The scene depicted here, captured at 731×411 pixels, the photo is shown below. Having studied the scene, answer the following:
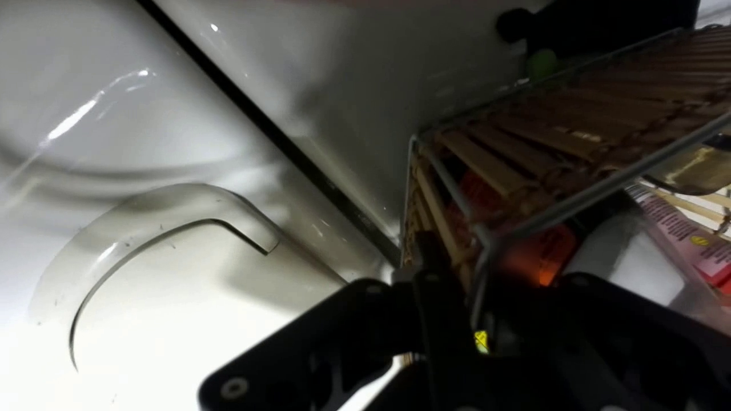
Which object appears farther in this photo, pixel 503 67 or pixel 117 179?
pixel 503 67

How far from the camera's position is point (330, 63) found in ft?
0.635

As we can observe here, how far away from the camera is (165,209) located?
0.186m

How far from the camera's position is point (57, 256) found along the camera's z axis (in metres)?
0.174

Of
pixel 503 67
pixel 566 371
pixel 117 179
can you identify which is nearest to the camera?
pixel 566 371

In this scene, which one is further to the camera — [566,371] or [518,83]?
[518,83]

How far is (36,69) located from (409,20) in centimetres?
15.1

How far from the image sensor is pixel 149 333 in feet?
0.688

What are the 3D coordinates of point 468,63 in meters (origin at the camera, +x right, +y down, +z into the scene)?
(0.056, -0.081, 0.235)

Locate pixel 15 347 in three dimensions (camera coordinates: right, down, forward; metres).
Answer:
(-0.155, 0.062, 0.184)

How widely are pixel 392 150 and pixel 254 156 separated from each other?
7.9cm

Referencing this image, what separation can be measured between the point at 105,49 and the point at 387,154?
5.55 inches

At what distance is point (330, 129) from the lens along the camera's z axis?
21.3cm

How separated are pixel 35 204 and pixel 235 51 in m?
0.097

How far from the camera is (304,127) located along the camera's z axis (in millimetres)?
204

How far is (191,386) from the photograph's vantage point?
0.789 ft

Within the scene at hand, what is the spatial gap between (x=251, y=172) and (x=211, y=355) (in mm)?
112

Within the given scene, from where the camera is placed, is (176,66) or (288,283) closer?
(176,66)

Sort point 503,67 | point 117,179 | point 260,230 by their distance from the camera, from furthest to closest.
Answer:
point 503,67 → point 260,230 → point 117,179

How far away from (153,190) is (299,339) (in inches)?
4.68

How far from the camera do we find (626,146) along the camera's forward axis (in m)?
0.142

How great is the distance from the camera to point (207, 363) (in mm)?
238

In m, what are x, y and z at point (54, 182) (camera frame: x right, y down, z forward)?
(-0.120, -0.009, 0.160)
